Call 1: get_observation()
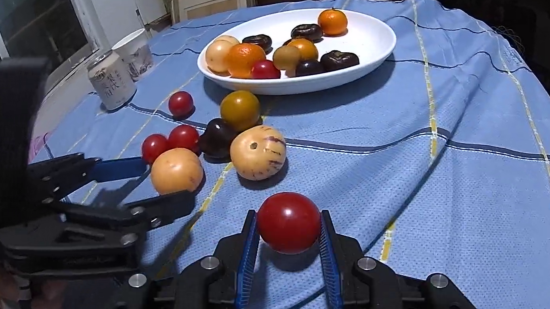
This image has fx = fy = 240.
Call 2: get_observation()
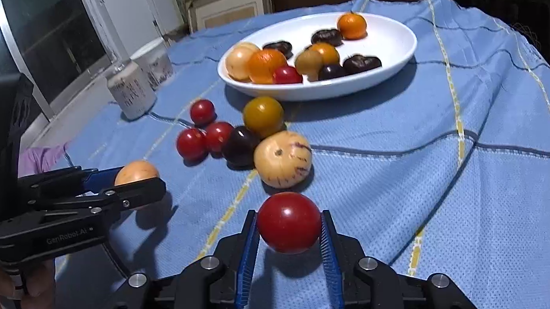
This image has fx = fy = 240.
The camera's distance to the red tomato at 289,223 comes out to 102 millimetres.
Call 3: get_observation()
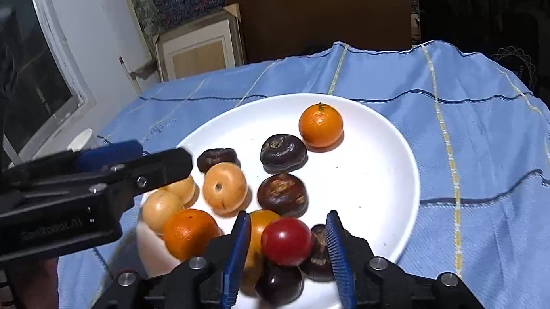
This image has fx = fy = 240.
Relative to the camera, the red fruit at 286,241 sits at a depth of 130 millimetres.
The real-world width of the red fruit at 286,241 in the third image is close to 30 millimetres.
